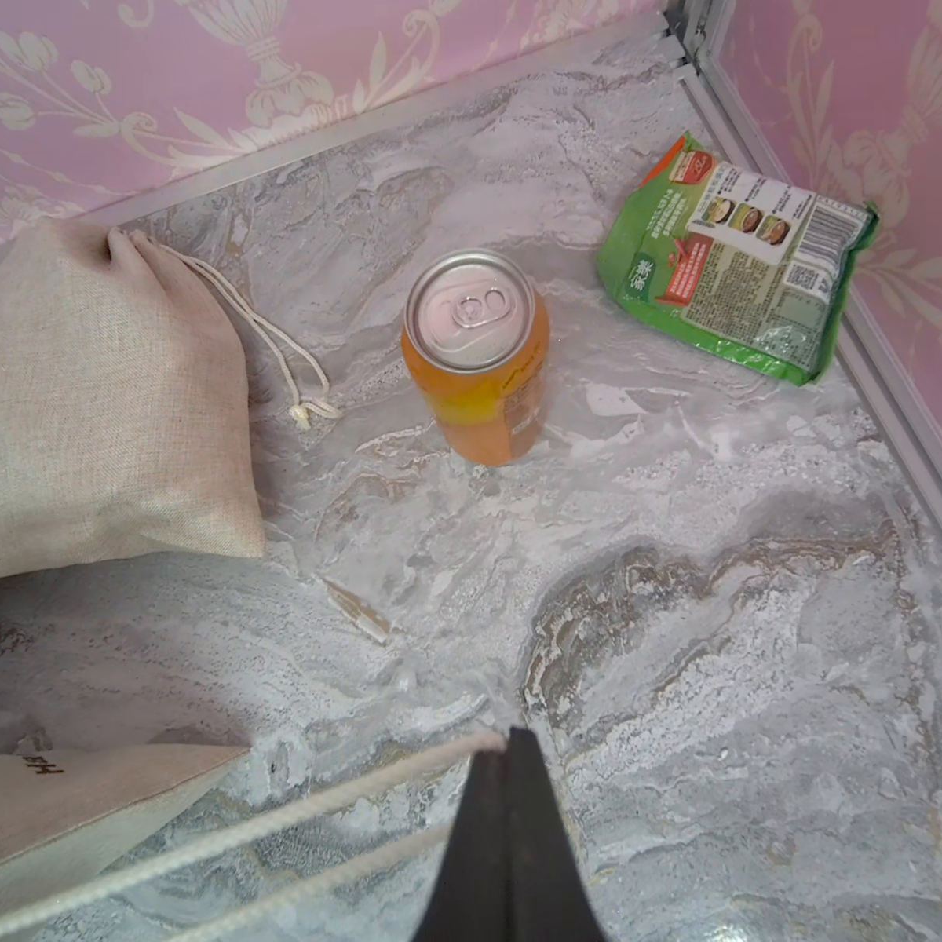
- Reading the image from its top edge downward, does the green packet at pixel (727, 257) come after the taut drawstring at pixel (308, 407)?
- no
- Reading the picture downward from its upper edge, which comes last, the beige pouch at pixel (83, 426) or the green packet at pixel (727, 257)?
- the beige pouch
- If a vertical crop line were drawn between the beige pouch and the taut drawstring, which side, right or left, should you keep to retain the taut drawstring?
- right
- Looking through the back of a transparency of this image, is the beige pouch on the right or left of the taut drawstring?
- right
